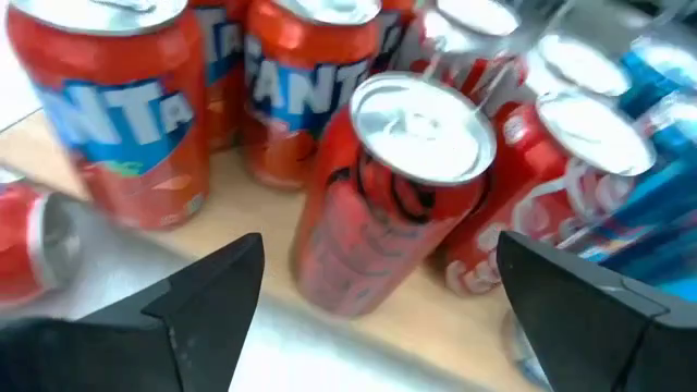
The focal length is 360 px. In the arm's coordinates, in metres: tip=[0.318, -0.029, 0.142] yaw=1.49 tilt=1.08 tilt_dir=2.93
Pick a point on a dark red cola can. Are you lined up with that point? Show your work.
Dark red cola can: at (398, 186)
Where the gripper would land, going straight down: (305, 378)
Error right in the picture ~ 0.006 m
Error up in the picture ~ 0.025 m
Picture right, in the arm's axes = (cos(yaw), sin(yaw)) = (cos(1.49), sin(1.49)) = (0.081, 0.997)
Picture up, in the arm's axes = (-sin(yaw), cos(yaw)) = (-0.997, 0.081)
Move = error right * picture right + error up * picture up = 0.006 * (0.081, 0.997) + 0.025 * (-0.997, 0.081) = (-0.024, 0.008) m
Target = tip + move = (0.318, -0.029) + (-0.024, 0.008) = (0.294, -0.021) m
Distance to move = sqrt((-0.024)**2 + 0.008**2) = 0.025 m
Lined up (within 0.02 m)? 0.025 >= 0.02, so no
